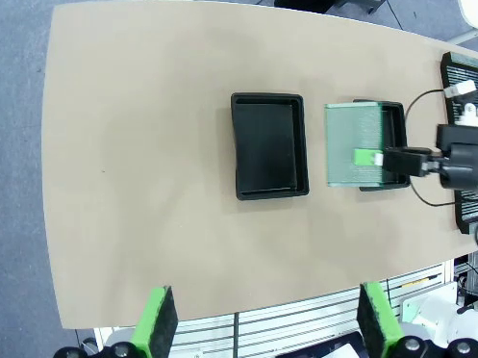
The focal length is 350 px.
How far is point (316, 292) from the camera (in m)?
0.680
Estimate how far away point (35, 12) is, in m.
1.182
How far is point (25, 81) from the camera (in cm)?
118.3
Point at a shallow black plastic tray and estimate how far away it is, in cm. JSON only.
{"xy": [267, 120], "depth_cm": 64.4}
